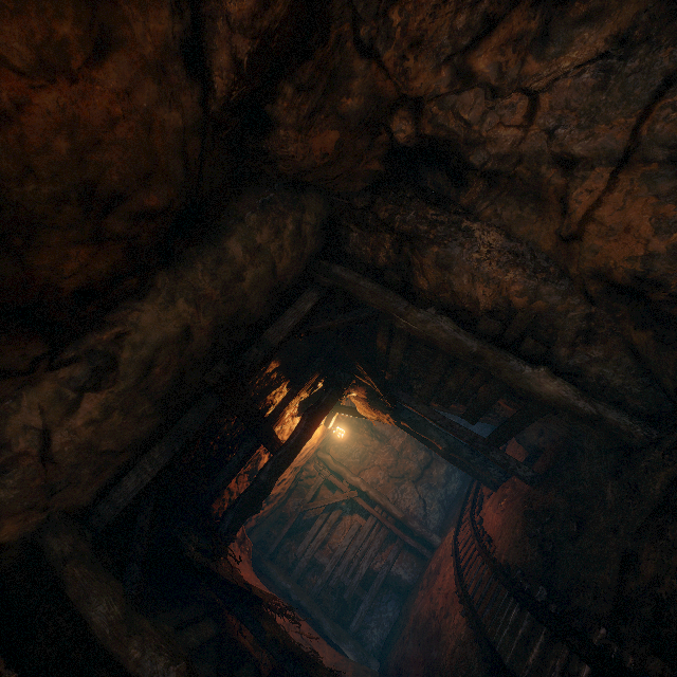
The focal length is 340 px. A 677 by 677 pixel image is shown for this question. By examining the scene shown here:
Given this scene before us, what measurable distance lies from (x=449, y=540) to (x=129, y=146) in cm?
976

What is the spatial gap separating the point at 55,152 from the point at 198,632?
504 cm

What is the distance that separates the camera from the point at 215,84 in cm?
299

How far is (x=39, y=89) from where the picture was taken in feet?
6.84

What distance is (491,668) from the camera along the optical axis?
3.58 meters

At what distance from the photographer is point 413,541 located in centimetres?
1012

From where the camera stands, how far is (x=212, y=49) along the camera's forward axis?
2861mm

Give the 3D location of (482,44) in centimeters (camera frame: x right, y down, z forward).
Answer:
(142, -288, 332)

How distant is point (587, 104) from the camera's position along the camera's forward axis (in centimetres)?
315

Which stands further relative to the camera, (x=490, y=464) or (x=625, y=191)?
(x=490, y=464)

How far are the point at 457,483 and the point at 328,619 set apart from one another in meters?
5.72

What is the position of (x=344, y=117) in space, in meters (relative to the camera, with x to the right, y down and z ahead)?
(0.06, -2.35, 3.61)

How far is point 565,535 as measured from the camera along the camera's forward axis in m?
3.86

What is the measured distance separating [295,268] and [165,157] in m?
2.04

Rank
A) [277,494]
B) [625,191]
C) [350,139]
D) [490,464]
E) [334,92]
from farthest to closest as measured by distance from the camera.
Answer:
[277,494]
[490,464]
[350,139]
[334,92]
[625,191]

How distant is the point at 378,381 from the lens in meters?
6.26

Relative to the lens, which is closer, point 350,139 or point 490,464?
point 350,139

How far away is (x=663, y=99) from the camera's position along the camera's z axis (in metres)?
2.74

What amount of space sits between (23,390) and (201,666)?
3.81m

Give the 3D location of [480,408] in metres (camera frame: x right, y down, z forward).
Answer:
(2.21, 1.10, 5.27)

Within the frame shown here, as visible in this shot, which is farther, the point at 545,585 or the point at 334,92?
the point at 545,585

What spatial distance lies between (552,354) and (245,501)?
16.9ft

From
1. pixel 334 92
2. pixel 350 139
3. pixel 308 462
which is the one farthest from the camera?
pixel 308 462
